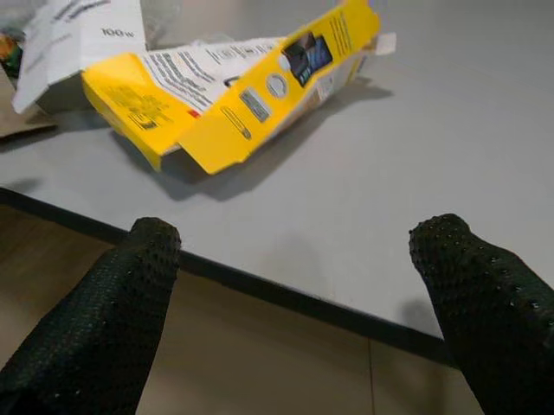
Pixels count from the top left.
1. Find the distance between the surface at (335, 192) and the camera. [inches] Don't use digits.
Eight inches.
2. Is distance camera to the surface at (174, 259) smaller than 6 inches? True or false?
True.
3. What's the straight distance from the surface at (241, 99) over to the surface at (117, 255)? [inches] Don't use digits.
Five inches.
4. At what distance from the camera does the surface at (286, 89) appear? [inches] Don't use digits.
Eight inches.
